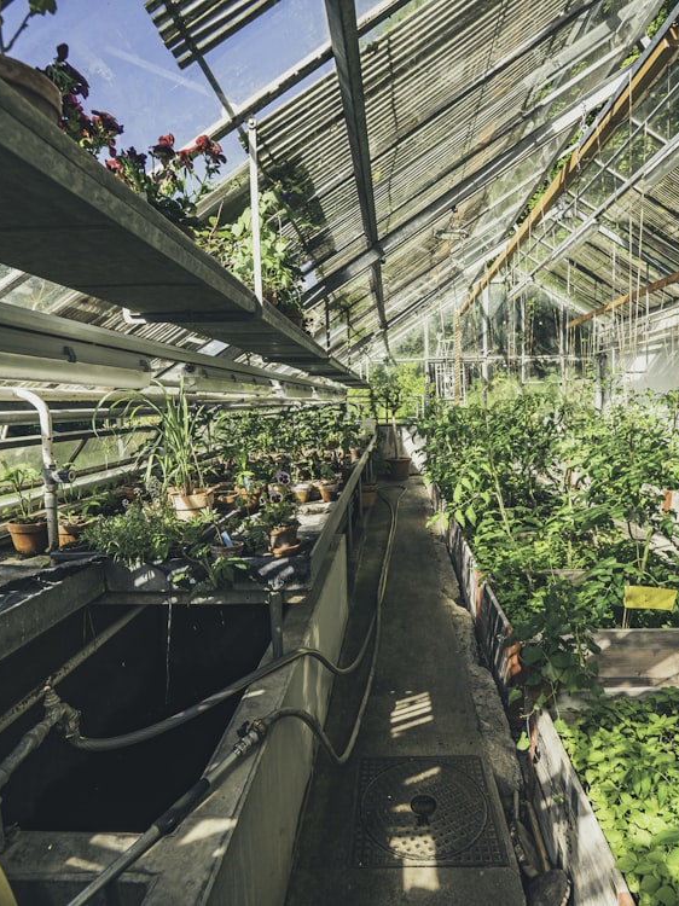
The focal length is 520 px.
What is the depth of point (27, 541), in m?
2.293
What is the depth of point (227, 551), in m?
2.348
